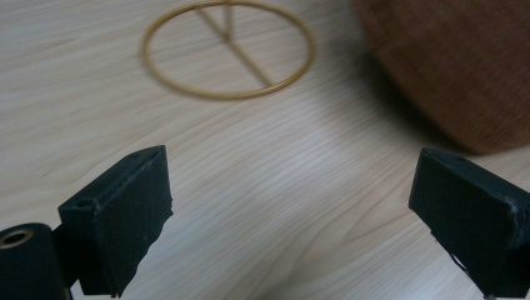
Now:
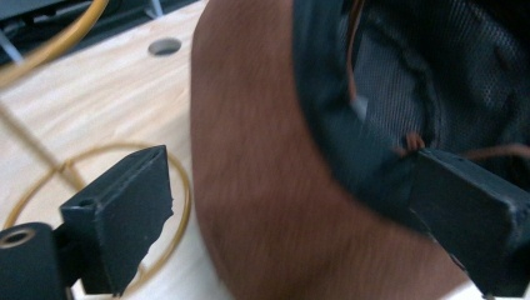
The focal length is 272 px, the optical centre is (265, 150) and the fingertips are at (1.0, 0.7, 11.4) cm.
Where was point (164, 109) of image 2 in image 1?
out of view
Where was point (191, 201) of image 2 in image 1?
[315, 54]
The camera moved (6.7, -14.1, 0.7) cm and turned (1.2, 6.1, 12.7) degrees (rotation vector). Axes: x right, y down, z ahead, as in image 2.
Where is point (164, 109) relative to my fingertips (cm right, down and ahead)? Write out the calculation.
In image 1: out of view, so can't triangulate
Depth by eye: about 33.4 cm
Right of the camera = (x - centre x) * depth / focal length = (164 - 265) * 33.4 / 272 = -12.4 cm
Down from the camera = (y - centre y) * depth / focal length = (109 - 150) * 33.4 / 272 = -5.0 cm
Offset = (right, down, depth) - fingertips = (-12.4, -5.0, 33.4) - (1.0, 0.7, 11.4) = (-13.4, -5.7, 22.0) cm
Between the fingers? no
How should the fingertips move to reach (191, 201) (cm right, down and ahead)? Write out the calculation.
In image 1: (315, 54)
Lens distortion: small
With the camera's turn undone = (315, 54) rotated by (-1.2, -6.1, -12.7) degrees = (264, 56)
Parallax in y = 56 - 201 = -145 px
Pixels from centre = 56 - 150 = -94 px
Depth = (focal length * move down - pixels from centre * move ahead) / parallax = (272 * (-14.1) - (-94) * 0.7) / (-145) = (-3835.2 - (-65.8)) / (-145) = -3769.4 / (-145) = 26.0 cm
Right of the camera = (x - centre x) * depth / focal length = (191 - 265) * 26.0 / 272 = -7.1 cm
Down from the camera = (y - centre y) * depth / focal length = (201 - 150) * 26.0 / 272 = 4.9 cm
Offset = (right, down, depth) - fingertips = (-7.1, 4.9, 26.0) - (1.0, 0.7, 11.4) = (-8.1, 4.2, 14.6) cm
Between the fingers? no
